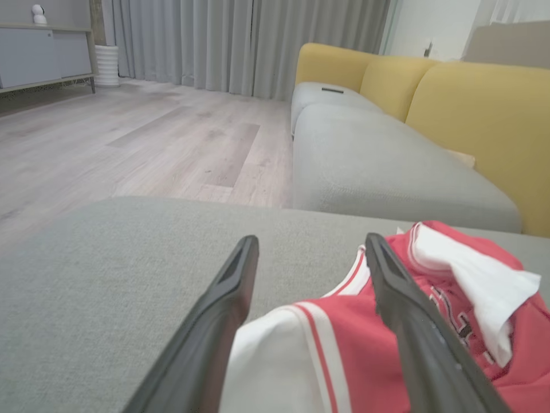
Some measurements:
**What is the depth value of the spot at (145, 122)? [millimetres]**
approx. 2033 millimetres

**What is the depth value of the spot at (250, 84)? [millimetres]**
approx. 3494 millimetres

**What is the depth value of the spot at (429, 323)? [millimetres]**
approx. 63 millimetres

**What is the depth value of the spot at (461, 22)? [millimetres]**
approx. 1579 millimetres

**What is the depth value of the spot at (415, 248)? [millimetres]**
approx. 271 millimetres

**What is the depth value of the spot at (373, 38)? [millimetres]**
approx. 3181 millimetres

